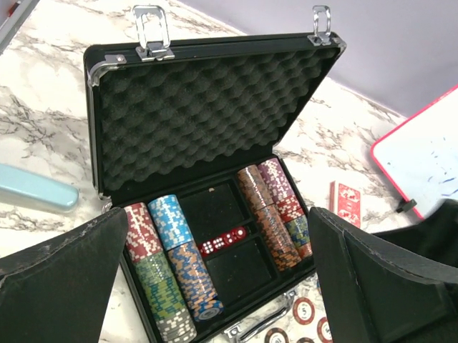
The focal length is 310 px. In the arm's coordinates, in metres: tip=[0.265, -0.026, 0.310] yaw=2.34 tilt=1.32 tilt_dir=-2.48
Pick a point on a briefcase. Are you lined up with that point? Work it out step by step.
Briefcase: pixel (198, 100)
Where the gripper would land if it went straight down: (137, 275)
Offset right in the picture ≈ 0.025 m
Offset up in the picture ≈ 0.169 m
Picture right, in the arm's axes = (cos(yaw), sin(yaw)) = (cos(2.34), sin(2.34)) = (-0.696, 0.718)
Picture up, in the arm's axes = (-sin(yaw), cos(yaw)) = (-0.718, -0.696)
Move = offset right × picture right + offset up × picture up = 0.025 × (-0.696, 0.718) + 0.169 × (-0.718, -0.696) = (-0.139, -0.100) m
Goal = tip + move = (0.265, -0.026) + (-0.139, -0.100) = (0.126, -0.126) m
Length of the move = √((-0.139)² + (-0.100)²) = 0.171 m
Lined up (within 0.02 m)? 0.171 ≥ 0.02, so no
